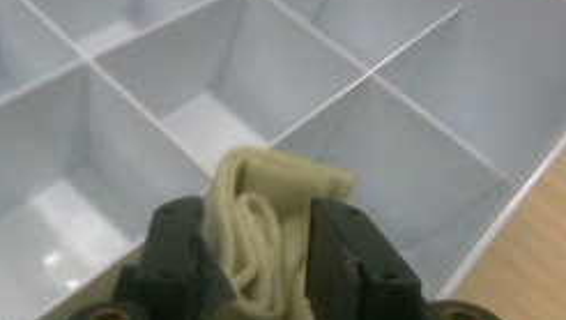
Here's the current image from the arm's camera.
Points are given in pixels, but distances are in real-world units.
(1) What's the straight distance from point (350, 5) over to point (479, 146)?
Solution: 9.5 cm.
(2) As seen in the photo, which lies farther from the camera: point (431, 219) or point (153, 153)?
Solution: Point (431, 219).
(3) For this image, determine the depth of point (477, 102).
Solution: 25.3 cm.
(4) For this image, determine the depth of point (479, 146).
Solution: 25.8 cm.
(5) So which is further, point (208, 141) or point (350, 5)?
Solution: Point (350, 5).
